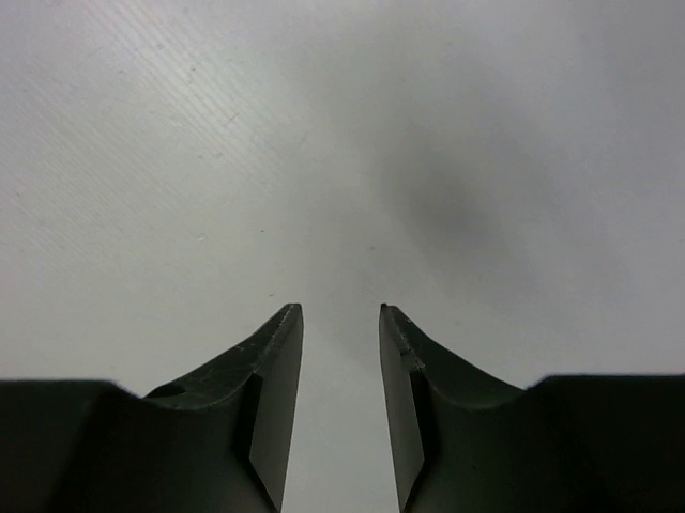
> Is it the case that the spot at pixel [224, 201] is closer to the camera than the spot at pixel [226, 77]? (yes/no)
no
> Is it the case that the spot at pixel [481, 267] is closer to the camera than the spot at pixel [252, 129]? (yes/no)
no
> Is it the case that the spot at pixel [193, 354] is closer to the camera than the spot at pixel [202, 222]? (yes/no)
no
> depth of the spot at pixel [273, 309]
approx. 0.264 meters
